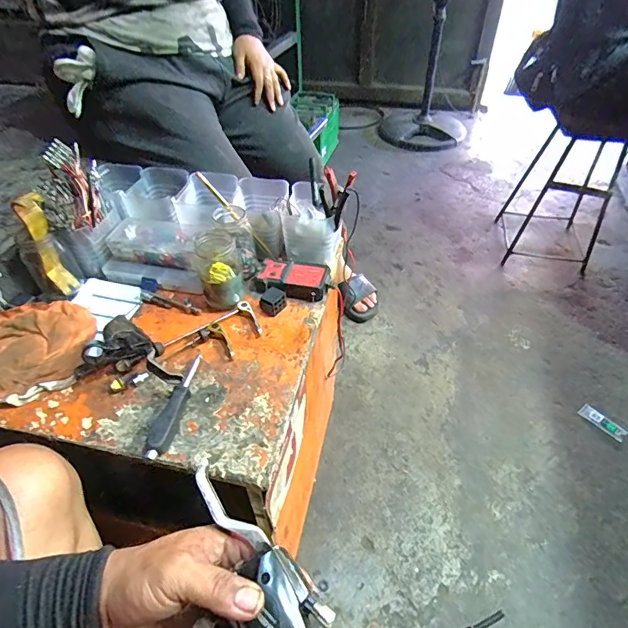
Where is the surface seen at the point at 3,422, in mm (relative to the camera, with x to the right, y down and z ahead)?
(-377, 132, 529)

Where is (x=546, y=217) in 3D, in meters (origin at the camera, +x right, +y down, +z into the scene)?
(0.853, -0.354, 1.600)

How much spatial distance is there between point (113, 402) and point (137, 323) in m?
0.133

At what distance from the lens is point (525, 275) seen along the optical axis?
4.642 feet

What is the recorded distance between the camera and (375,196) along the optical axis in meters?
1.743

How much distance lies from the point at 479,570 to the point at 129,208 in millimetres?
906

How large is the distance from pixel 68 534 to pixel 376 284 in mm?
1102

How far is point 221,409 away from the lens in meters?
0.531

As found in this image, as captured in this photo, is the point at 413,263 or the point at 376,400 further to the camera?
the point at 413,263

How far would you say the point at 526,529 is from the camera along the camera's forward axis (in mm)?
872

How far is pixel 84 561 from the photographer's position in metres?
0.332

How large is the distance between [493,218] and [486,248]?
0.197 metres

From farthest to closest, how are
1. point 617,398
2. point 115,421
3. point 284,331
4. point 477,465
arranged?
1. point 617,398
2. point 477,465
3. point 284,331
4. point 115,421

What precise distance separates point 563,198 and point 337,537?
1516mm

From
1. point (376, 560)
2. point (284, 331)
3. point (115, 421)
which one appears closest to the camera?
point (115, 421)

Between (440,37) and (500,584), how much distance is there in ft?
6.678

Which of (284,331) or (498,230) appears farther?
(498,230)

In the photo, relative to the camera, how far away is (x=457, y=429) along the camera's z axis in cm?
102.5

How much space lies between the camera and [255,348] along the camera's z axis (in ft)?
1.952

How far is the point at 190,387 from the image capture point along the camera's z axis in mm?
549

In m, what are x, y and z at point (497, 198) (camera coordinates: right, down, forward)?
(0.736, -0.464, 1.750)

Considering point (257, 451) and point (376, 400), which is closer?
point (257, 451)

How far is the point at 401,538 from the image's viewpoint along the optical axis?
2.833ft
